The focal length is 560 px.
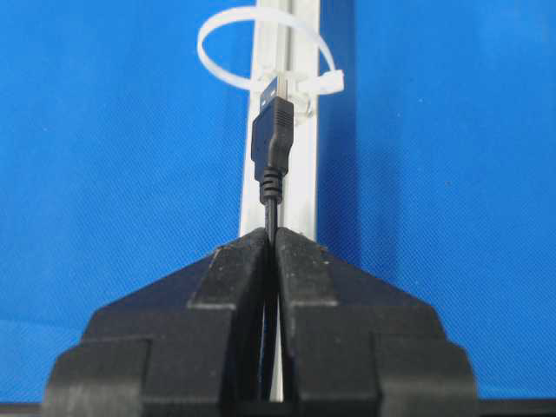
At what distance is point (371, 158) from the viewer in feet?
0.86

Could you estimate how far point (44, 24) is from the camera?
28.5 centimetres

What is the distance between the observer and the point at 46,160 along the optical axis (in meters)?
0.25

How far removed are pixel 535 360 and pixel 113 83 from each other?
0.23 meters

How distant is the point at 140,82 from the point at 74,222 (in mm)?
78

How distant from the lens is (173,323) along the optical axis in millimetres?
90

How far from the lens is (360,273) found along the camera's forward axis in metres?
0.11

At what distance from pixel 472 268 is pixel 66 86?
0.672ft

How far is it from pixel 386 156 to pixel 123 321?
0.637ft

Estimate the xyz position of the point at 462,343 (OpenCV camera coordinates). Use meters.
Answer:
(0.076, 0.051, 0.229)

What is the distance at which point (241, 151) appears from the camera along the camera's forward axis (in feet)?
0.86

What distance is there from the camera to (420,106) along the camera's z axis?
0.28m

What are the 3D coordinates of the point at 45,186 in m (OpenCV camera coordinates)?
(-0.100, -0.013, 0.247)

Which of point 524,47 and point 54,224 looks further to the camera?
point 524,47

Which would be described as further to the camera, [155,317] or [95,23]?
[95,23]

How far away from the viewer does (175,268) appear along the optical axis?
235 millimetres

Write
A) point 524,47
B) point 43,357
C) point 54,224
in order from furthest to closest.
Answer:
point 524,47, point 54,224, point 43,357

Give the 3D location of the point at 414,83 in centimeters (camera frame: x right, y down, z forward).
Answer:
(7.0, -6.7, 28.3)

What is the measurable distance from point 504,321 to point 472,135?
0.09 meters

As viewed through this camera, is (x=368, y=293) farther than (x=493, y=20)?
No

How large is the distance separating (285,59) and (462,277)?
0.12 metres

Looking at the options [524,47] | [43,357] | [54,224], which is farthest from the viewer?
[524,47]

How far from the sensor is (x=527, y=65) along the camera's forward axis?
29.2 cm
